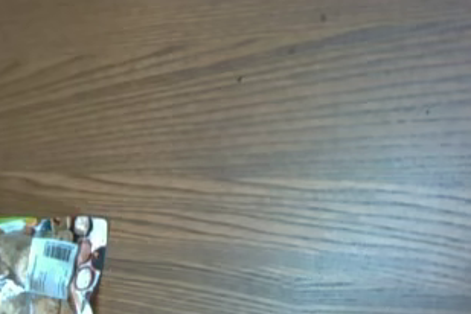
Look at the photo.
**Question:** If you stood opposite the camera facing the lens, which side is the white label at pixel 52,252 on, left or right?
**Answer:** right

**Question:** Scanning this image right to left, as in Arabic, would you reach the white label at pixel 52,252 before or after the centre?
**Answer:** after

